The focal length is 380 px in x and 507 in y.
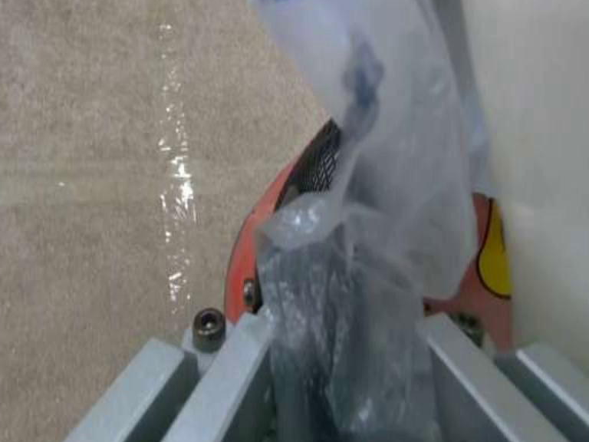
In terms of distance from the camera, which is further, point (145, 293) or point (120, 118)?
point (120, 118)

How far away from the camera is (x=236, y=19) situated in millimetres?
633

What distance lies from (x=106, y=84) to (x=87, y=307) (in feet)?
0.760

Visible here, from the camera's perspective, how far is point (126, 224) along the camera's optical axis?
1.452 feet

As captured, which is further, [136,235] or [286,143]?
[286,143]

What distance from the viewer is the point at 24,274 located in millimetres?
383

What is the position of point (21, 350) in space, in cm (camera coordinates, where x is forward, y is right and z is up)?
(36.2, -27.3, -9.7)

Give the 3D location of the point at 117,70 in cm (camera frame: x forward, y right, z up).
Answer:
(50.6, -24.6, 15.7)

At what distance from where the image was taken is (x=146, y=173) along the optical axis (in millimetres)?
474

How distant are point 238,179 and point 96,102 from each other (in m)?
0.202

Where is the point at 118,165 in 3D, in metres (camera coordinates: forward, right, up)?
(0.463, -0.223, 0.053)

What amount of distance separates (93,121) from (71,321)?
19.5 cm

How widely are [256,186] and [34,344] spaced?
0.993 feet

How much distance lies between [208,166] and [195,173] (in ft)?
0.072

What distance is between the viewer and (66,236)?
41.1 centimetres

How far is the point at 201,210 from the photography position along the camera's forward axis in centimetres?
49.1

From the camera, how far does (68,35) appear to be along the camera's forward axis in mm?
493

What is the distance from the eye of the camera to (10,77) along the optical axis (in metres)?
0.443

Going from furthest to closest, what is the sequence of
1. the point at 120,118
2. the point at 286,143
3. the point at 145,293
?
1. the point at 286,143
2. the point at 120,118
3. the point at 145,293

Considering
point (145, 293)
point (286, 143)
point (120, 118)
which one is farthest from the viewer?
point (286, 143)

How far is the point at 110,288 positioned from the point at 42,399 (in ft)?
0.336

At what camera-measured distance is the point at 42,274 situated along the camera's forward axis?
0.390 meters
